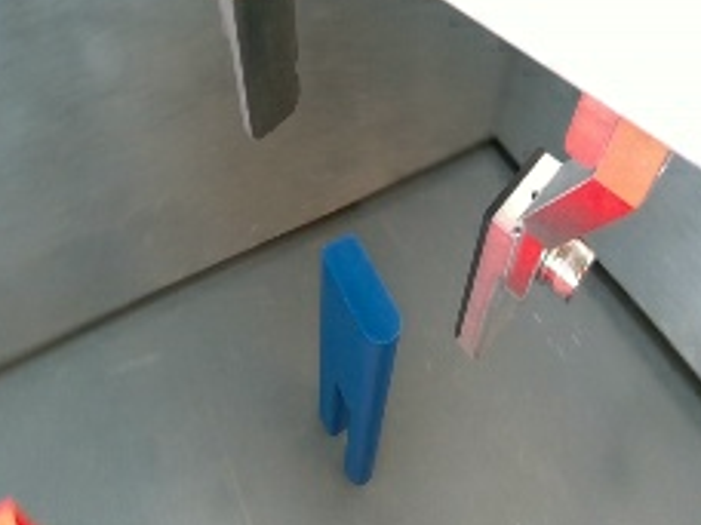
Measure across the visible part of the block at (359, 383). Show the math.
Physical span ≈ 10.1 cm
Endpoints: (359, 241), (359, 483)
Span in pixels = 483 − 241 = 242 px
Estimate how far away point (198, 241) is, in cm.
28.8
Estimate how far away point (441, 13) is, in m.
0.334
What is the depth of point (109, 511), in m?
0.230
